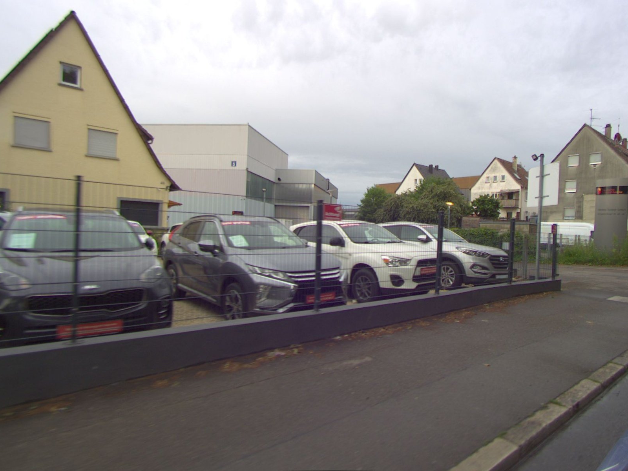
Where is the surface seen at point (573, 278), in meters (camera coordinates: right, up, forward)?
(8.05, -1.30, 11.73)

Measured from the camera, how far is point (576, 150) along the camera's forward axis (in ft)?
134

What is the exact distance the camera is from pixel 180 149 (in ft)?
145

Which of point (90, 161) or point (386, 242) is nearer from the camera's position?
point (386, 242)

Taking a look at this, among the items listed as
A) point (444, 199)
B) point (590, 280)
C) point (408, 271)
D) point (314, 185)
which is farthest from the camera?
point (314, 185)

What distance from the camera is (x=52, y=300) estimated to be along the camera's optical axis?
3731 millimetres

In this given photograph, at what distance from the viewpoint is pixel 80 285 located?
375 centimetres

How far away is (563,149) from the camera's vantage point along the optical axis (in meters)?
41.8

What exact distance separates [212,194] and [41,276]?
135 feet

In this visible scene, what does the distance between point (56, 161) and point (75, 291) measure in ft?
54.7

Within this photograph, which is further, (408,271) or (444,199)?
(444,199)

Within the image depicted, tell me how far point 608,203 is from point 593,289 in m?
11.6

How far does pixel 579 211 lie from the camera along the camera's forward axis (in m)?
40.7

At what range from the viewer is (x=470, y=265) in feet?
27.7

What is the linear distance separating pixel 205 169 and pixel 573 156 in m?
40.6

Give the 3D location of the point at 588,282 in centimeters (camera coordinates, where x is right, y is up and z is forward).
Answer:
(770, -127, 1055)

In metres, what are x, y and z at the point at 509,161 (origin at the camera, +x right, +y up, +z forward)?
(30.66, 11.18, 59.62)

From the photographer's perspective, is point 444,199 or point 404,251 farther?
point 444,199

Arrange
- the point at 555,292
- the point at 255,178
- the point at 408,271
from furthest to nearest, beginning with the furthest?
1. the point at 255,178
2. the point at 555,292
3. the point at 408,271

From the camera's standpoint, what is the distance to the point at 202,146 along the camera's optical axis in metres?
43.8

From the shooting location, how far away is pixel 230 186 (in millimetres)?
43183

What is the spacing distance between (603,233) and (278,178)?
4045 centimetres

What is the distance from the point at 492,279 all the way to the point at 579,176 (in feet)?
135
